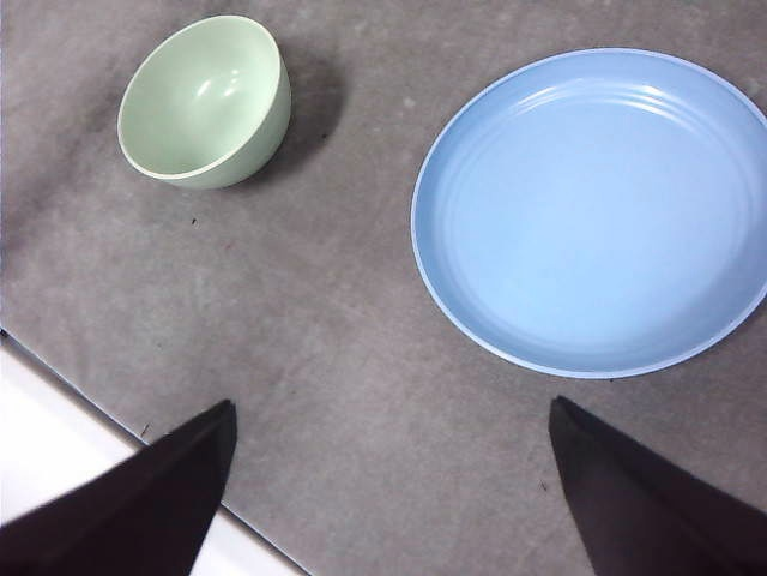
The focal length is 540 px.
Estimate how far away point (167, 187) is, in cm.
44.6
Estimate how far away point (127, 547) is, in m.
0.081
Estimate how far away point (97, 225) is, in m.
0.456
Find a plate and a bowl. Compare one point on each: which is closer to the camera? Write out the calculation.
Plate: pixel (593, 210), depth ~ 32.5 cm
Bowl: pixel (203, 102), depth ~ 43.6 cm
Depths: 32.5 < 43.6
Answer: plate
